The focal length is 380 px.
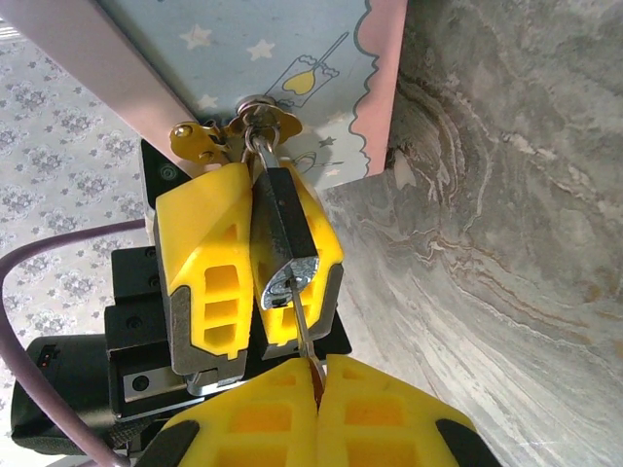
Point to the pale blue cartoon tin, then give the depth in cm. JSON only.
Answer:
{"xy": [282, 49], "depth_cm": 9.2}

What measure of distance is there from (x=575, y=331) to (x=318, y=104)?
0.09 metres

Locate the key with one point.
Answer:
(304, 331)

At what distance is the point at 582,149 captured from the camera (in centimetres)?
7.5

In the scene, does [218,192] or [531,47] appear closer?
[531,47]

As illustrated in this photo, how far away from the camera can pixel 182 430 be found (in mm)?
61

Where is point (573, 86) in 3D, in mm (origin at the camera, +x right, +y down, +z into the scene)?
(51, -29, 74)

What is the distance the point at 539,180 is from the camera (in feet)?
0.29

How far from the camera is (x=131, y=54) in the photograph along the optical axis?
0.265 ft

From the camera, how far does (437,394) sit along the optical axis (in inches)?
7.47

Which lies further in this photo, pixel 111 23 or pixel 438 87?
pixel 438 87

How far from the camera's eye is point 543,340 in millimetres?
100

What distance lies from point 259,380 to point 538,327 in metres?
0.07

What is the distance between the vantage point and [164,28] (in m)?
0.08

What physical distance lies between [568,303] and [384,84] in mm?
77

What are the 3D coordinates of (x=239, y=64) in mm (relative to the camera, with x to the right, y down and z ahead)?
(-18, -42, 93)

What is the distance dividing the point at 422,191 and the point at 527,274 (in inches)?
2.36

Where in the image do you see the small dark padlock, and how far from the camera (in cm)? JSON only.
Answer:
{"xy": [277, 224], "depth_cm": 9.5}

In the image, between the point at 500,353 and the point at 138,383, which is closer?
the point at 500,353

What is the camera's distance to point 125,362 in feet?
0.49
